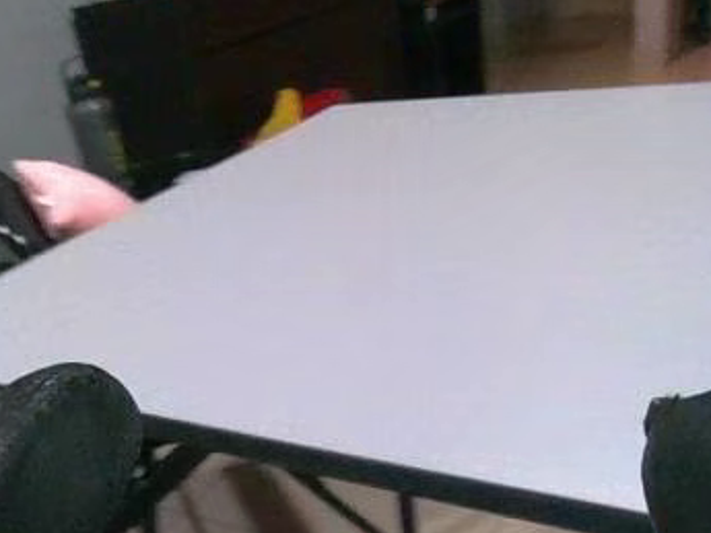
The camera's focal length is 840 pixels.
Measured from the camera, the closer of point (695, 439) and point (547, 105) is point (695, 439).
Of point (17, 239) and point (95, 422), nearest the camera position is point (95, 422).
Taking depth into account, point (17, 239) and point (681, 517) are 91.2 cm apart.
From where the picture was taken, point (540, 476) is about 32.7 cm away.
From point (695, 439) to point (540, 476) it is 25.1 cm.
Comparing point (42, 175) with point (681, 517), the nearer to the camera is point (681, 517).
